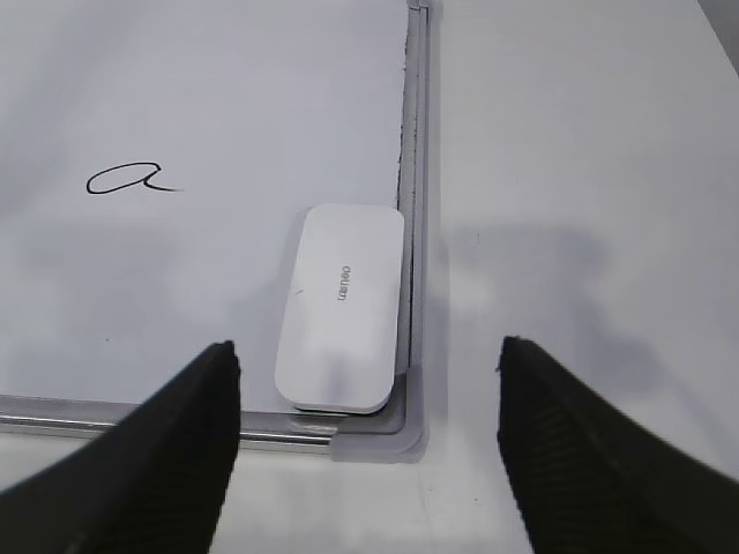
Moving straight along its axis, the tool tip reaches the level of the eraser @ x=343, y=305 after 0.17m.
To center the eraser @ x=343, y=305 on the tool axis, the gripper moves 0.01m left and 0.08m down.
